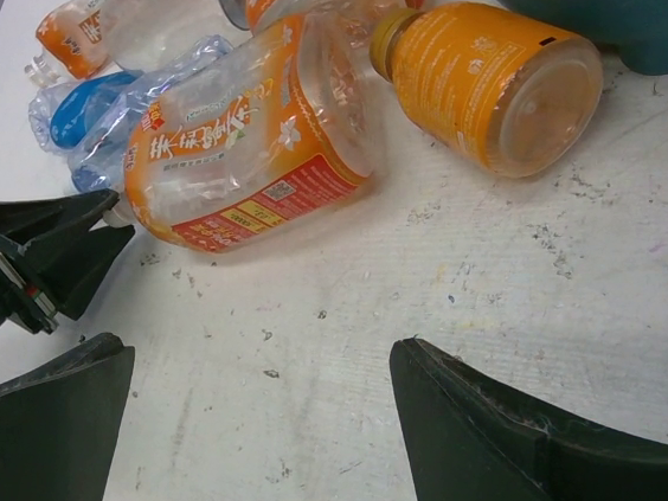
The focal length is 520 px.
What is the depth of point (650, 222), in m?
0.219
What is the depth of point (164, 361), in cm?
34.6
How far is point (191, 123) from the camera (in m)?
0.307
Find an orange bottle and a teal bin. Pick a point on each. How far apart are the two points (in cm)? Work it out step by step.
Orange bottle: at (492, 72), depth ≈ 21.0 cm
Teal bin: at (662, 31), depth ≈ 20.8 cm
Gap across the image ≈ 7.1 cm
Depth gap = 21.0 − 20.8 = 0.2 cm
Distance = √(gap across the image² + depth gap²) = √(7.1² + 0.2²) = 7.1 cm
